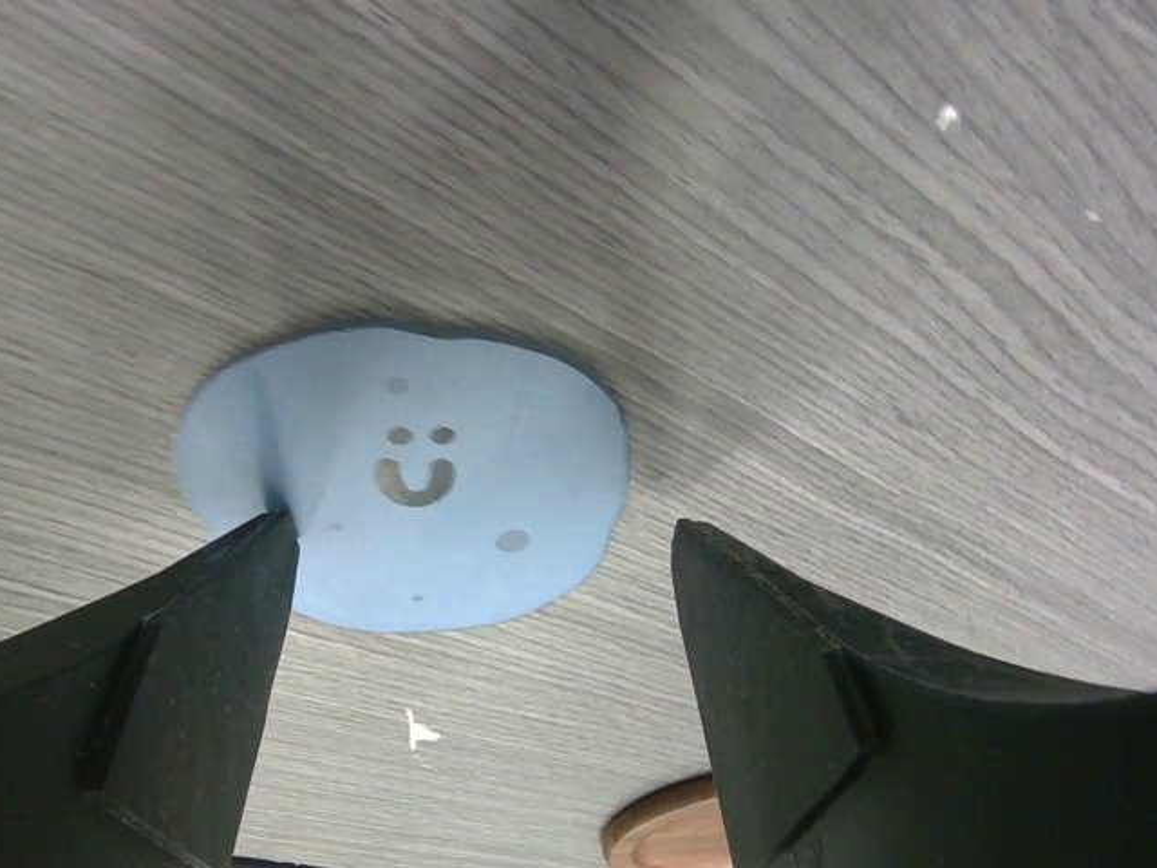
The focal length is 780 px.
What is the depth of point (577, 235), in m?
0.119
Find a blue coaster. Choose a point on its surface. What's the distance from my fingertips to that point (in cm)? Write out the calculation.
Where the fingertips would meet: at (478, 532), depth ~ 14.9 cm
Blue coaster: at (434, 447), depth ~ 14.3 cm
Ahead = object depth - fingertip depth = 14.3 - 14.9 = -0.6 cm
Right of the fingertips ~ -0.8 cm
Down from the fingertips ~ -1.6 cm
Total distance = sqrt(ahead**2 + right**2 + down**2) = sqrt((-0.6)**2 + (-0.8)**2 + (-1.6)**2) = 1.9 cm
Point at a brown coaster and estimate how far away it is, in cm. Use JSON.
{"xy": [662, 832], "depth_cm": 27.5}
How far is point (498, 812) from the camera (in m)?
0.264
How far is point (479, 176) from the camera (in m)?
0.110
